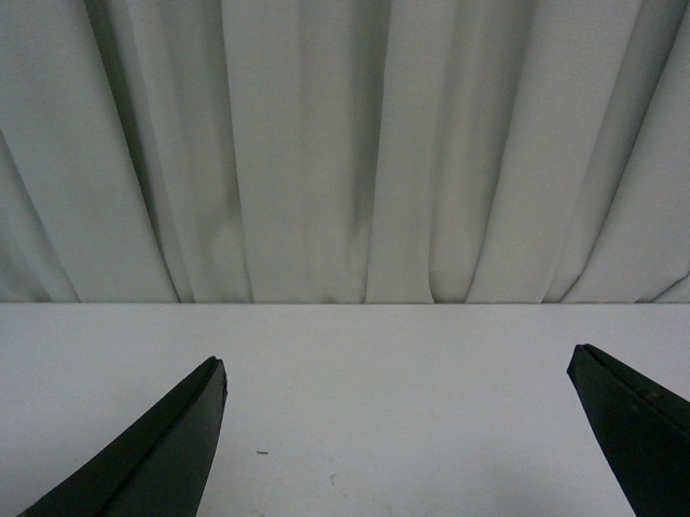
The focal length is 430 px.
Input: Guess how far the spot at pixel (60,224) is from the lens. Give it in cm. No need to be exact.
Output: 48 centimetres
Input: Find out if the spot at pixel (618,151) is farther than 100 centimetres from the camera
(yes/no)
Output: No
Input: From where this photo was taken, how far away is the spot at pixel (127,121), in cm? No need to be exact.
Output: 44 centimetres
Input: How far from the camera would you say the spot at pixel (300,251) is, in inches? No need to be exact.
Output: 20 inches
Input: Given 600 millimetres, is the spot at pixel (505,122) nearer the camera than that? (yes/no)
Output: Yes
